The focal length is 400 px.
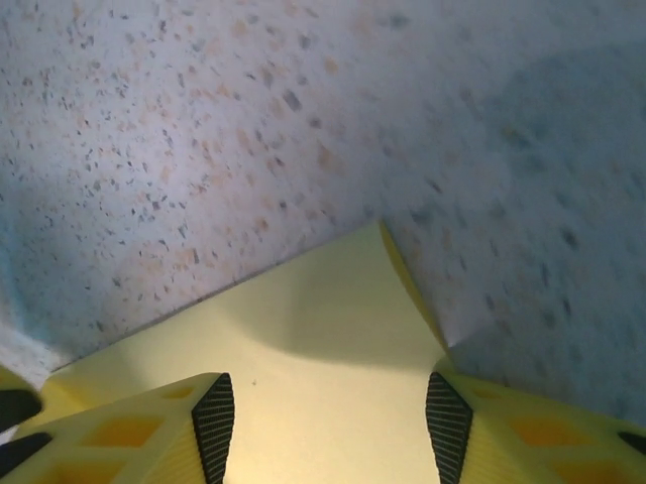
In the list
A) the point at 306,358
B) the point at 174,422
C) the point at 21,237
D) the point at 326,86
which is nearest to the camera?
the point at 174,422

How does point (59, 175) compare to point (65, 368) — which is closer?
point (59, 175)

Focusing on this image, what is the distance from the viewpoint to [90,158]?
13.2 cm

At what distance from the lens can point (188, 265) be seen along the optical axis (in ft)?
0.403

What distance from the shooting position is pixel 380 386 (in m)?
0.098

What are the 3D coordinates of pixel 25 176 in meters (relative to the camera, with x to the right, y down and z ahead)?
(-0.118, -0.027, 0.155)

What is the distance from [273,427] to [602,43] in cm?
12.1

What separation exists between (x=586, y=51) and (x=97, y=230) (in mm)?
149

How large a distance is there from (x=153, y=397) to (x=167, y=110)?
77mm

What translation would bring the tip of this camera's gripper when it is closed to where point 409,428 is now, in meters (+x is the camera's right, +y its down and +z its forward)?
(0.020, 0.011, 0.005)

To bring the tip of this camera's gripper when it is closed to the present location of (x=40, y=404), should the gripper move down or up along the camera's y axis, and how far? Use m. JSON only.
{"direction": "down", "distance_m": 0.027}

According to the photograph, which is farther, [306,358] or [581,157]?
[306,358]

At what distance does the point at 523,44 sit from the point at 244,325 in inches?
3.73

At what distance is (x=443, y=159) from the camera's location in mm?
79

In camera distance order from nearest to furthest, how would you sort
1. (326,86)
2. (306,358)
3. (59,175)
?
1. (326,86)
2. (306,358)
3. (59,175)

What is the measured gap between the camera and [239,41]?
3.70 inches

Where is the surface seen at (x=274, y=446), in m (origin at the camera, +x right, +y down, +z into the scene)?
(-0.016, 0.062, 0.122)

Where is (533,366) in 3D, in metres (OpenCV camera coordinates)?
(0.043, 0.025, 0.081)

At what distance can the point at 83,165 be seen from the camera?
5.33 inches

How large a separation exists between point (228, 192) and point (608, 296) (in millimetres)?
89

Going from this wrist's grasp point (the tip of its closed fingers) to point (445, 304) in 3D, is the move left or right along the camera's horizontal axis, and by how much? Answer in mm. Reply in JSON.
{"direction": "right", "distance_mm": 25}

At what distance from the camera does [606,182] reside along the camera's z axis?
2.66 inches

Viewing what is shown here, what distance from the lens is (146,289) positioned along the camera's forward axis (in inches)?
5.36

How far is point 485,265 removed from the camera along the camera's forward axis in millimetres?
81

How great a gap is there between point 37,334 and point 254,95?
0.552 ft

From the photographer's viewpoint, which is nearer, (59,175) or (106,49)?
(106,49)

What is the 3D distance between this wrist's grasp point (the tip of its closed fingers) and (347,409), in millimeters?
16
